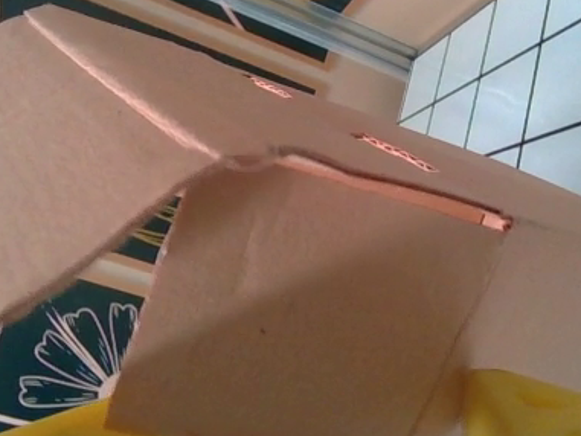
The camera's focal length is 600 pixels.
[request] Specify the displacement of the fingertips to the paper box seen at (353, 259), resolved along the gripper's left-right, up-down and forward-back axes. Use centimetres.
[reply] right by 0.2 centimetres, up by 3.1 centimetres, back by 0.6 centimetres
